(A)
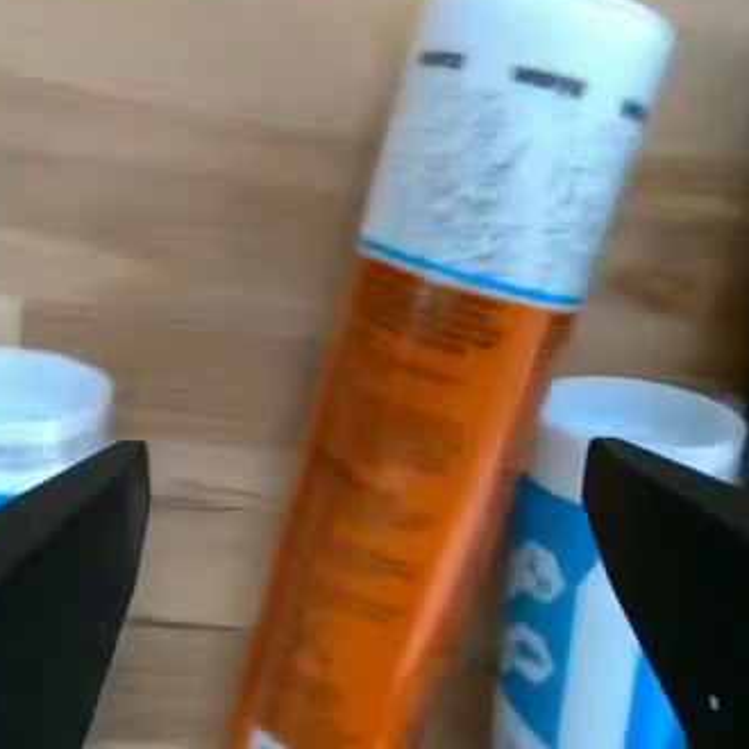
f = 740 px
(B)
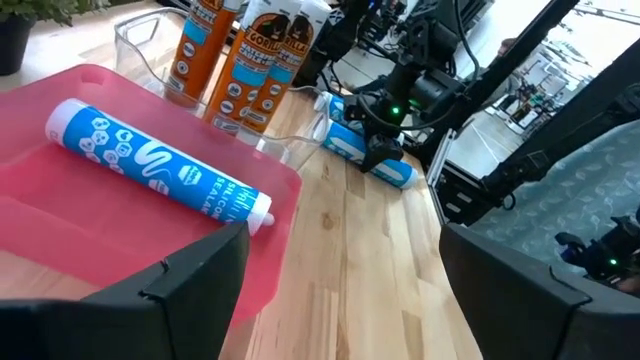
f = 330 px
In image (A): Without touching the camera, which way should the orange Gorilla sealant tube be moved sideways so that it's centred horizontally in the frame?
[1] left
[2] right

[1] left

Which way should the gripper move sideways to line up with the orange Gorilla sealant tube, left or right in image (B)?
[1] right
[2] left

[2] left

